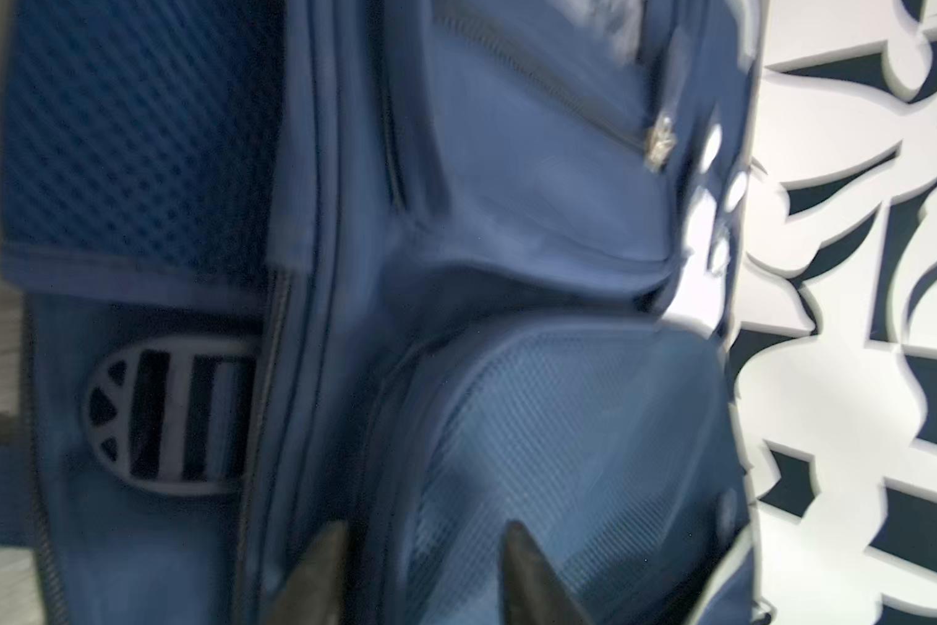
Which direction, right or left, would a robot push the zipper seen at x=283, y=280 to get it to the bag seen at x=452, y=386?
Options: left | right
right

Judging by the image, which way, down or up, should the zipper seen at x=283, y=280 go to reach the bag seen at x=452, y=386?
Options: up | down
down

